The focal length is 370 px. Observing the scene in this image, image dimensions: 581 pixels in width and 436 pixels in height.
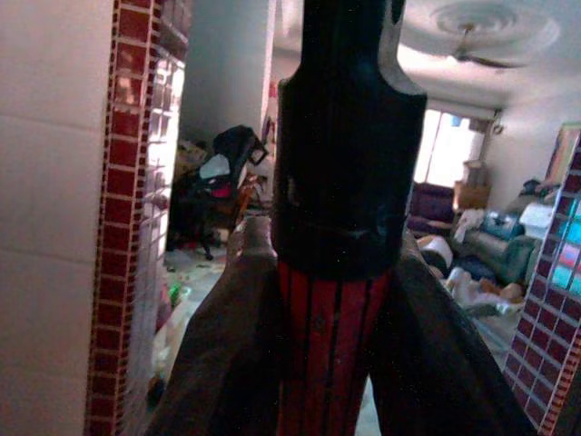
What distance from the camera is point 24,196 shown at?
623 millimetres

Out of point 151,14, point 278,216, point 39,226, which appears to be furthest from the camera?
point 39,226

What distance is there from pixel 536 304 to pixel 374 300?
953mm

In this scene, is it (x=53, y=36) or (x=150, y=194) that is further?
(x=150, y=194)

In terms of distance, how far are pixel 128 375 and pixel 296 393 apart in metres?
0.755

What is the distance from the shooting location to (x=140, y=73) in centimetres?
53.3

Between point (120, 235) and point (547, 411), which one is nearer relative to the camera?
point (120, 235)

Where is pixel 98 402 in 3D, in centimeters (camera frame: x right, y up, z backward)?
(-36.8, -34.9, -69.7)

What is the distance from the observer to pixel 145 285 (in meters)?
0.716

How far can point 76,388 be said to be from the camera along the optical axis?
2.284 ft

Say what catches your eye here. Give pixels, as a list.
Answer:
- black-capped handle (340,183)

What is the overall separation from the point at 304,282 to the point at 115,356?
732 mm

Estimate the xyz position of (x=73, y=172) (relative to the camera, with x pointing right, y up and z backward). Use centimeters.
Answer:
(-36.0, 7.7, -60.4)

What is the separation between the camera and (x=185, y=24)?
62.6 cm

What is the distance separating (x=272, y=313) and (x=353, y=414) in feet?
0.117

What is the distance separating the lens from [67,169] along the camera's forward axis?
1.980 ft

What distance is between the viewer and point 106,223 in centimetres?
60.9

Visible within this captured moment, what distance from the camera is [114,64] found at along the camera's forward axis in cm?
53.2
